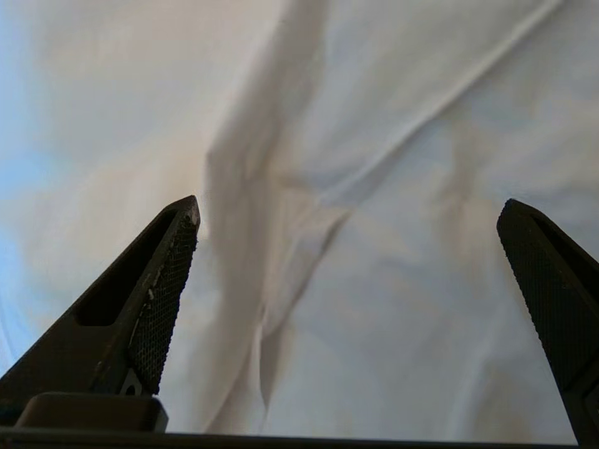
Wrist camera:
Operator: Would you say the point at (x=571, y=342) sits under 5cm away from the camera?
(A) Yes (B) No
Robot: (B) No
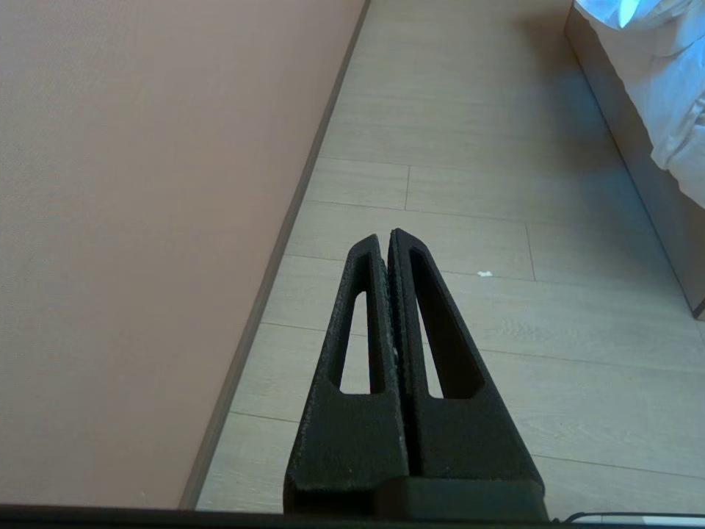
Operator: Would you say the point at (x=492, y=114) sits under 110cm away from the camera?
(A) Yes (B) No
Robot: (B) No
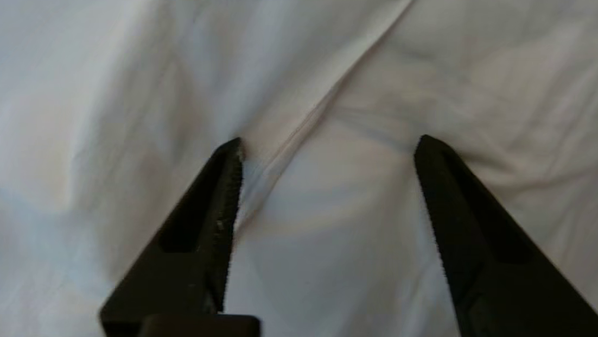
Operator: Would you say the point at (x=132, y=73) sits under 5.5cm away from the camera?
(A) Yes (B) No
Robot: (B) No
